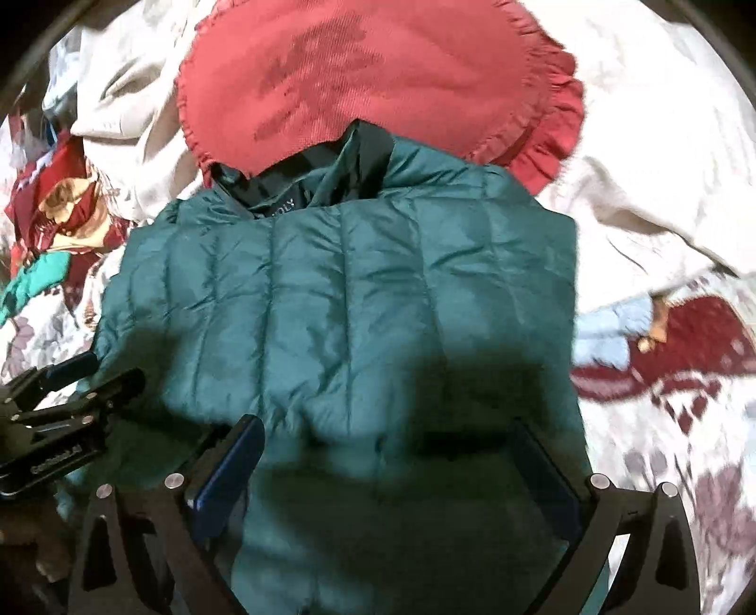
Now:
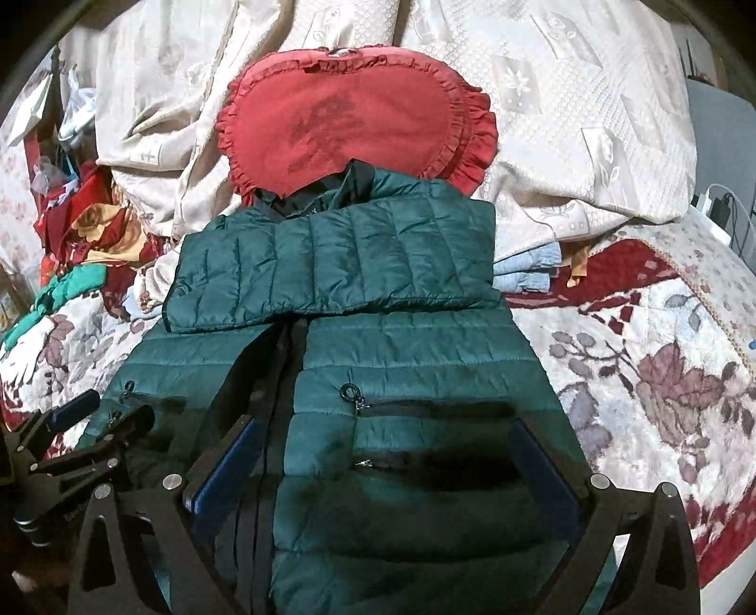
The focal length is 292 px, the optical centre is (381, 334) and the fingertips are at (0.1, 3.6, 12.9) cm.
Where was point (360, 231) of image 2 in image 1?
[358, 260]
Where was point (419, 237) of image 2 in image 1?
[465, 286]
